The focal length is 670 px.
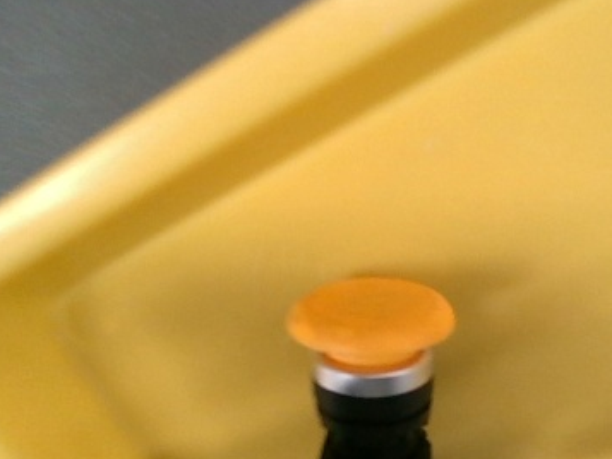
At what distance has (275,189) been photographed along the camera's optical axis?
0.172 m

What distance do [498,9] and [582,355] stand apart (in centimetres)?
9.1

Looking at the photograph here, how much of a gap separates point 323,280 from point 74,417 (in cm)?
7.9

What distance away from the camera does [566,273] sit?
0.164 metres

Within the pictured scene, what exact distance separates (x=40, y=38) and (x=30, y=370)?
8.5cm

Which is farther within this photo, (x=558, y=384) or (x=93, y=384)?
(x=93, y=384)

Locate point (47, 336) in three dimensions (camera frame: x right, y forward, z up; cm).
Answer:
(-7.0, 18.8, -3.0)

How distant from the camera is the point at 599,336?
16.7cm

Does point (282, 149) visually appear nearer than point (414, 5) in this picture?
No

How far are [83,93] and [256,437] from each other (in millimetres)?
104

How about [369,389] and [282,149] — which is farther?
[282,149]

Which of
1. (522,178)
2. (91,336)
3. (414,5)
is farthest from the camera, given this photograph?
(91,336)

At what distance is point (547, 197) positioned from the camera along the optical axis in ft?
0.528

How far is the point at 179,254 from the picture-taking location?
18.1cm

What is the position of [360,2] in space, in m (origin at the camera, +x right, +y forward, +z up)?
(0.011, 0.135, 0.045)

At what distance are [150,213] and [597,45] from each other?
0.374 ft

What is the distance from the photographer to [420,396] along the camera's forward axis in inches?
5.71

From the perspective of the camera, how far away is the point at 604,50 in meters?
0.151

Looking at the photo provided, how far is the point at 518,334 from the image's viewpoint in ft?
0.559

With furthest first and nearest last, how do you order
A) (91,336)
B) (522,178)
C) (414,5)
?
1. (91,336)
2. (522,178)
3. (414,5)

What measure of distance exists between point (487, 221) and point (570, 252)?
23mm

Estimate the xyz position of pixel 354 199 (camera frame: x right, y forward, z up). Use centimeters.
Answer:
(1.3, 16.9, 0.7)

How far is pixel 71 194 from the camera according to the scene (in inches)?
5.92
